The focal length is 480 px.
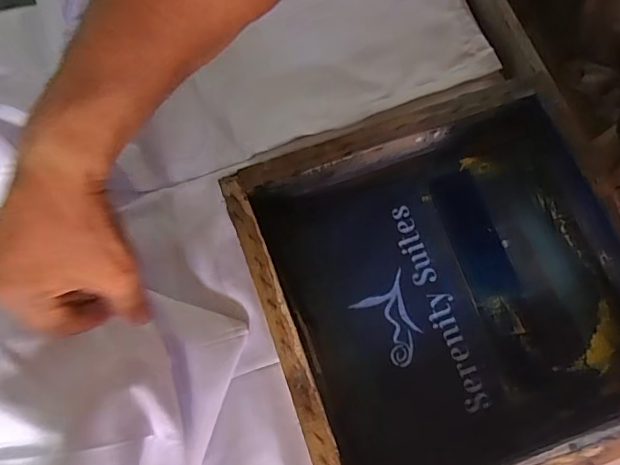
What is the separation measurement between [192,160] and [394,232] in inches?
8.41

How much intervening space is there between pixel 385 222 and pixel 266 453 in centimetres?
23.6

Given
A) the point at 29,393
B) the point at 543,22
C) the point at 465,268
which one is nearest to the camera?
the point at 29,393

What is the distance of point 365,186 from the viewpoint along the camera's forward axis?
1.588ft

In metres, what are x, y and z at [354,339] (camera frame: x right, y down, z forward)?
(0.042, 0.098, 0.432)

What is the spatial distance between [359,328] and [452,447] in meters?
0.130

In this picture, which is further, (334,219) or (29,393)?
(334,219)

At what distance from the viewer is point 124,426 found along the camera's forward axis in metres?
0.350

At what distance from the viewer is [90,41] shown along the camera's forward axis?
0.953 ft

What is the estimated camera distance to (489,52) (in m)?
0.514

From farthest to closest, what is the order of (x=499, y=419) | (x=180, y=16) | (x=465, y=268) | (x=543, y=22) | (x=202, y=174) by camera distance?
(x=543, y=22) > (x=202, y=174) > (x=465, y=268) > (x=499, y=419) > (x=180, y=16)

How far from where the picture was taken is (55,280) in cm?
30.7

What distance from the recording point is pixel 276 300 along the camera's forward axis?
1.343ft

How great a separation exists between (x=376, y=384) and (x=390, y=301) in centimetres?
7.7

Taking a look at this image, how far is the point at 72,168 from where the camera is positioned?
294mm

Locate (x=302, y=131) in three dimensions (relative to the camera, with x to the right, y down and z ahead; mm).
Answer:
(-5, -101, 500)

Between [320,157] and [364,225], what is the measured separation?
79 millimetres

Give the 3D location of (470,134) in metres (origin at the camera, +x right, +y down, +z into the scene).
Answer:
(0.159, -0.095, 0.469)

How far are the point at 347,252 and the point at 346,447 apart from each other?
0.578ft

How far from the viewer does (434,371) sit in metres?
0.417

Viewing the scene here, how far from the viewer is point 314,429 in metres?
0.370

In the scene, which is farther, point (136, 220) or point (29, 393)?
point (136, 220)
